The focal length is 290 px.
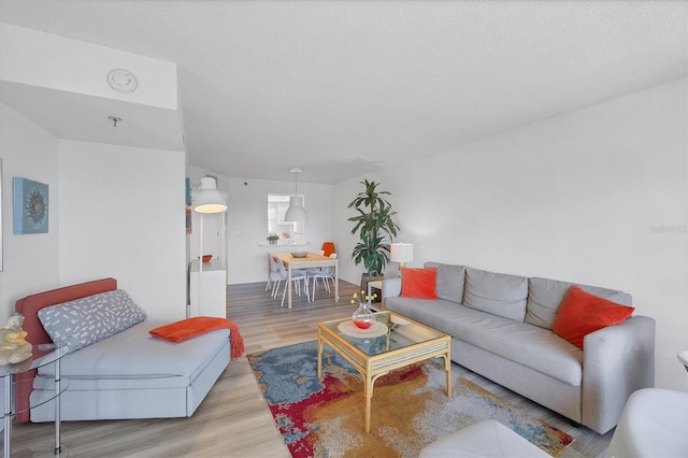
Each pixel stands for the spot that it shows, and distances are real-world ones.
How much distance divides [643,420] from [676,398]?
210 mm

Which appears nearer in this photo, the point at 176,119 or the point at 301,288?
the point at 176,119

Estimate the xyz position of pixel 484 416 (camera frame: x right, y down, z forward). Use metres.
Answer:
(0.96, 1.28, 1.95)

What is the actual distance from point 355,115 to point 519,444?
269cm

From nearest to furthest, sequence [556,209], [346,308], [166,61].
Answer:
1. [166,61]
2. [556,209]
3. [346,308]

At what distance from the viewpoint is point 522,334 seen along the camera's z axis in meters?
2.29

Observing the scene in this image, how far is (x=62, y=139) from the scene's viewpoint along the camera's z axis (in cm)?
268

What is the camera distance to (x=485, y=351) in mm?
2385

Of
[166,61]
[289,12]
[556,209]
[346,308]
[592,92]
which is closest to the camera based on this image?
[289,12]

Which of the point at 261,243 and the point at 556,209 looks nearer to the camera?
the point at 556,209

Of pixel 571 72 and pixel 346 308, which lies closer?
pixel 571 72

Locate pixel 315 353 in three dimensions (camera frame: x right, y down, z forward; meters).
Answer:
(-0.29, 1.26, 2.89)

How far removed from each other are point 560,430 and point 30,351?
3180 mm

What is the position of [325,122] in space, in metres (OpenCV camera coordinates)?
(-0.20, -1.13, 3.02)

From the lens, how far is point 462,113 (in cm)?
278

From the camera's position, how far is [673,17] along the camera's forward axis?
4.83 feet

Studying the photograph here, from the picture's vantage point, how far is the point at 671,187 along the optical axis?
2131 millimetres

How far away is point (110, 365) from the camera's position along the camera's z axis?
1.81 metres

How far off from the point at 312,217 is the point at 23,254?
17.0ft

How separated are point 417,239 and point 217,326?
317 cm

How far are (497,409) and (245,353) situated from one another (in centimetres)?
228

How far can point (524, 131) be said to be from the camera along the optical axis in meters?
3.07

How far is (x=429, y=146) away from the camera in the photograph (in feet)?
12.9
